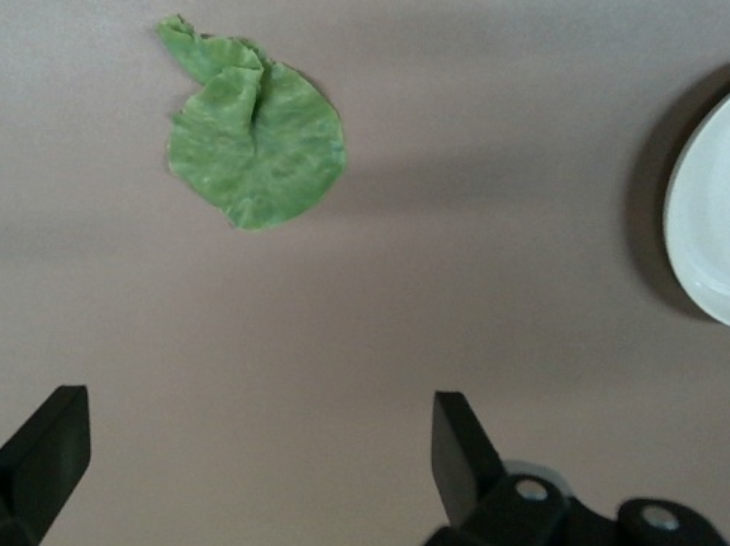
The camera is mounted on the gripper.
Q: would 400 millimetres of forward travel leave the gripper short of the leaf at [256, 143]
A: no
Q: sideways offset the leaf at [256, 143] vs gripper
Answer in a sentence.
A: The sideways correction needed to align the end effector with the leaf at [256, 143] is 0.018 metres left.
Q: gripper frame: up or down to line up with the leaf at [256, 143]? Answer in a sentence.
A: In the end effector's frame, the vertical direction toward the leaf at [256, 143] is up.
